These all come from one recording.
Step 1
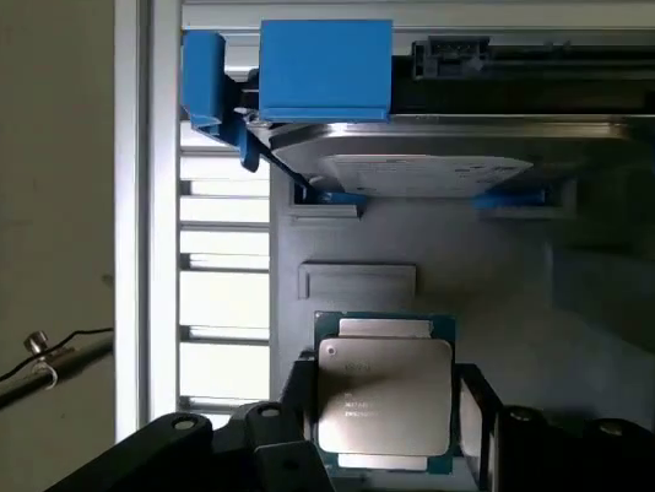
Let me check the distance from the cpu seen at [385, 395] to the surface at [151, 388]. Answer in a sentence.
I get 17.8 cm.
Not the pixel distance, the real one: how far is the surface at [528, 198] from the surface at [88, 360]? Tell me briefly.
About 46.6 cm, straight-line.
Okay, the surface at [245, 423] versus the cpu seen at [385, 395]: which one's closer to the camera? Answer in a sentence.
It looks like the surface at [245, 423] is nearer.
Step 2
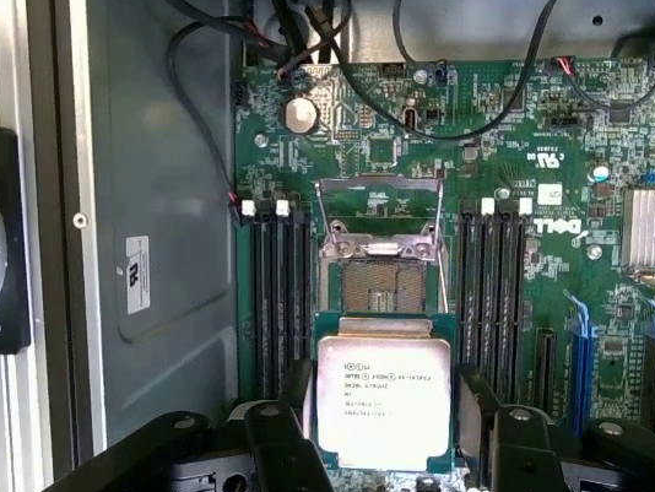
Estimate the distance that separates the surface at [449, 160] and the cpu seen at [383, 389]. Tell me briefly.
Around 17.4 cm, point to point.
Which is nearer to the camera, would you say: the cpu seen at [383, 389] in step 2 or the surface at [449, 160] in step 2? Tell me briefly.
Closer: the cpu seen at [383, 389] in step 2
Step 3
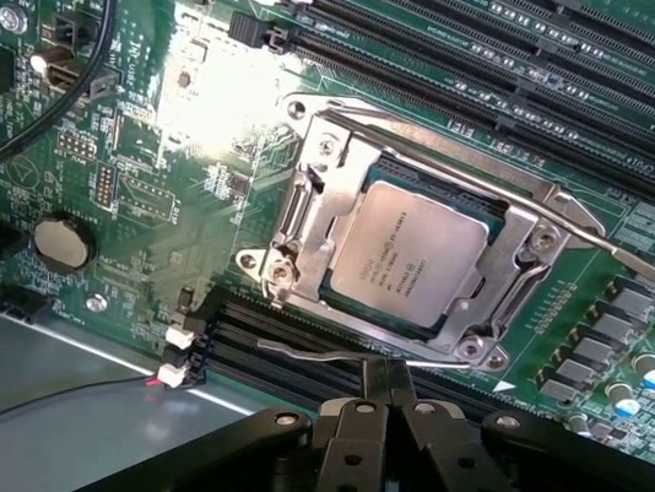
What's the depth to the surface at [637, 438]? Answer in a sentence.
That's 17.3 cm.
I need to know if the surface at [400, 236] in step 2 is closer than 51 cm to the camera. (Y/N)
Y
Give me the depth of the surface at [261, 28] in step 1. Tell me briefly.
Close to 9.4 cm.
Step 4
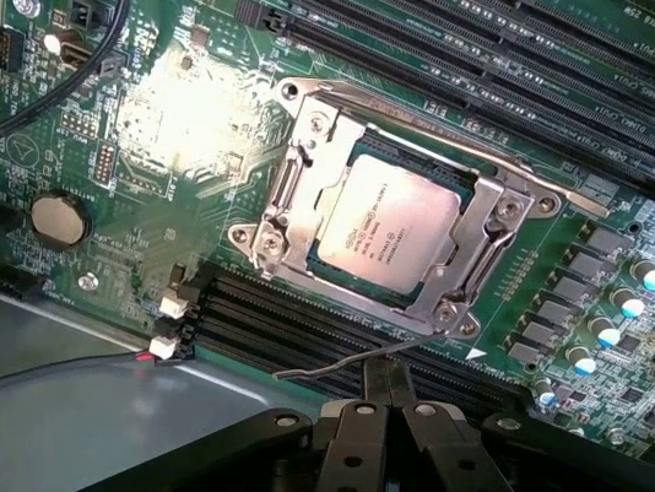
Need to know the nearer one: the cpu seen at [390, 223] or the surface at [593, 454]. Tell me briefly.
Closer: the surface at [593, 454]
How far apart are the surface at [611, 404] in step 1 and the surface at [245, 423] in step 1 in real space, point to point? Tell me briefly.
Looks like 20.8 cm.
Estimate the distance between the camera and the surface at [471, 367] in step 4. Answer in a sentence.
Its depth is about 19.2 cm.
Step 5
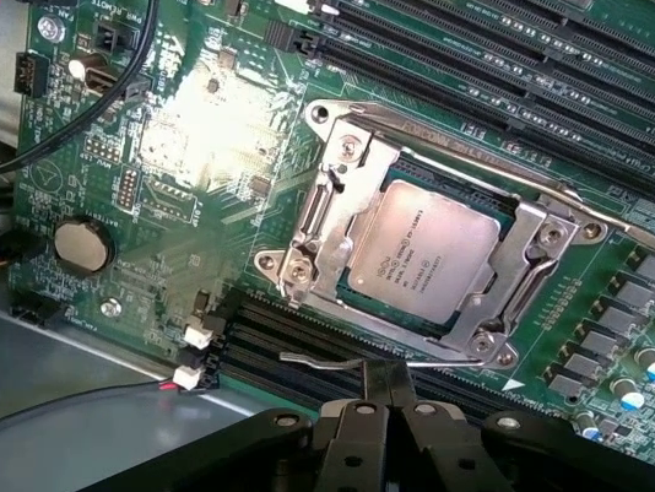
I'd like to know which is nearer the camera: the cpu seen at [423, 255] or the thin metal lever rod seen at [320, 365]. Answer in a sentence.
Pretty sure it's the cpu.
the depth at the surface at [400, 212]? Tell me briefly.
Close to 15.0 cm.
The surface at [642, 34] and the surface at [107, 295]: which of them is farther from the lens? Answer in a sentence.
The surface at [107, 295] is the farther one.
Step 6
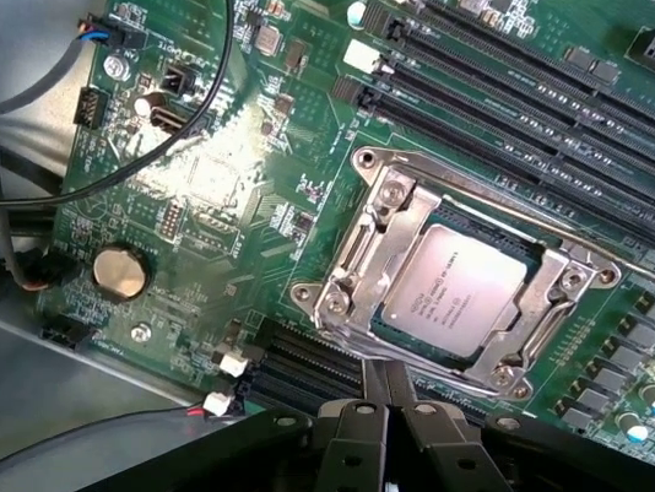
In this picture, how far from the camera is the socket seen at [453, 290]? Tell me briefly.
Maybe 16.5 cm.
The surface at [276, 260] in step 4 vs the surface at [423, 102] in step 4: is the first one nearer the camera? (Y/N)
N
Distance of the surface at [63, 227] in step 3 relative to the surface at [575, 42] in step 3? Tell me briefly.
About 16.8 cm.
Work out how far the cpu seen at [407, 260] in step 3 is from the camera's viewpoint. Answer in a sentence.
That's 14.7 cm.
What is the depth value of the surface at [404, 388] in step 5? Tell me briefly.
About 12.9 cm from the camera.
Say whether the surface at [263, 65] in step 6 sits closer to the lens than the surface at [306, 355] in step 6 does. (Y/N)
Y
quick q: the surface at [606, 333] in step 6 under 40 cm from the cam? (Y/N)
Y
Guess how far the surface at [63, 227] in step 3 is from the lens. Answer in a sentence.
The camera is 17.1 cm from the surface at [63, 227] in step 3.
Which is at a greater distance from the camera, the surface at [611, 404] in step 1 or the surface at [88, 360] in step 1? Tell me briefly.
the surface at [88, 360] in step 1
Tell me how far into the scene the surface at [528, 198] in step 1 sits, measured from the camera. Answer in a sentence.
That's 21.3 cm.
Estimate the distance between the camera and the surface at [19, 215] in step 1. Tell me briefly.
About 119.6 cm from the camera.
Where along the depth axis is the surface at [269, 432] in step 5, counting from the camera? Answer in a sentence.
The camera is 9.9 cm from the surface at [269, 432] in step 5.
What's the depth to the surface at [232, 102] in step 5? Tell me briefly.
Somewhere near 15.3 cm.
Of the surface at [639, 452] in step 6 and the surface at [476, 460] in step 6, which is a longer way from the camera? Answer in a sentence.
My answer is the surface at [639, 452] in step 6.
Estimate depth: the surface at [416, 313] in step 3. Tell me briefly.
Roughly 15.6 cm from the viewpoint.
